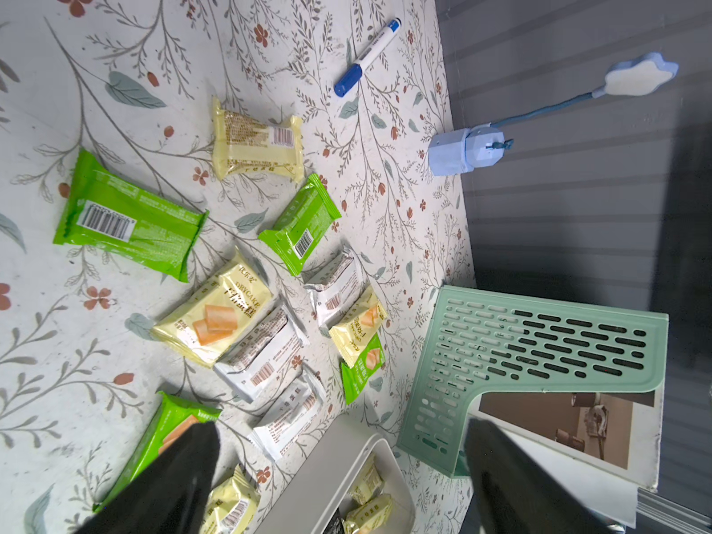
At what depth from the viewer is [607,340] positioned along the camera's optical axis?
0.386 meters

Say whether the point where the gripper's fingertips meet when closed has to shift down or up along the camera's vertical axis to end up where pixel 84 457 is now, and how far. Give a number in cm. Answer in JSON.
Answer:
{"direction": "down", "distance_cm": 6.4}

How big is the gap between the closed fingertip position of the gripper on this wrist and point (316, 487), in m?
0.266

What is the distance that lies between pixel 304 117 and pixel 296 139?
41mm

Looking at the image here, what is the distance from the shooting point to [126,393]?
196 millimetres

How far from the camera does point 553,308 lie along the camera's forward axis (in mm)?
432

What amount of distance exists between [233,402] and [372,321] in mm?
177

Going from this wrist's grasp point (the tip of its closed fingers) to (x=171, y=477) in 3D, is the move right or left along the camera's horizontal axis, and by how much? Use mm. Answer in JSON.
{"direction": "left", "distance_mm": 38}

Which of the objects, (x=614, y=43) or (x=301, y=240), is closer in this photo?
(x=301, y=240)

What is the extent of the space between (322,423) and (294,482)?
2.38 inches

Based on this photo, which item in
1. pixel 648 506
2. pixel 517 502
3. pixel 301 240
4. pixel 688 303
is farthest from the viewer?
pixel 648 506

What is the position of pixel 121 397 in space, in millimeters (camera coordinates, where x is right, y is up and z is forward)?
(-160, -83, 193)

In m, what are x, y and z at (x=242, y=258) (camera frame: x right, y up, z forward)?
(-0.091, 0.007, 0.233)

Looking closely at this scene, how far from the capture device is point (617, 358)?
14.70 inches

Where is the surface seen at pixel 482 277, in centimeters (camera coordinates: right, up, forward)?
(28.2, -2.1, 69.6)

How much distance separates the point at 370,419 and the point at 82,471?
1.037 ft

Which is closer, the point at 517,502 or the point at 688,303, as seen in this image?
the point at 517,502

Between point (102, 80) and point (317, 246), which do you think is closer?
point (102, 80)

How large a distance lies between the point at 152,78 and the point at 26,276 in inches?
5.43

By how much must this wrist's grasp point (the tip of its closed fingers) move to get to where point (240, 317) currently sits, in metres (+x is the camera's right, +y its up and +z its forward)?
(-0.087, 0.013, 0.139)

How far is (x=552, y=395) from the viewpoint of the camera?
1.294ft

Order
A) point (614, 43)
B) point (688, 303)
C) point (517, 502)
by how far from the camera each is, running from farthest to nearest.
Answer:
point (688, 303)
point (614, 43)
point (517, 502)

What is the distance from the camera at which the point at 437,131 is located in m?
0.495

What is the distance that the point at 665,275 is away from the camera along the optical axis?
50.4 centimetres

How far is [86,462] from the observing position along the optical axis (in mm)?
181

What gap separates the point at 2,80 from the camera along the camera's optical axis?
0.471ft

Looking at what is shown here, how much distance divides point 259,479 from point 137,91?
320 mm
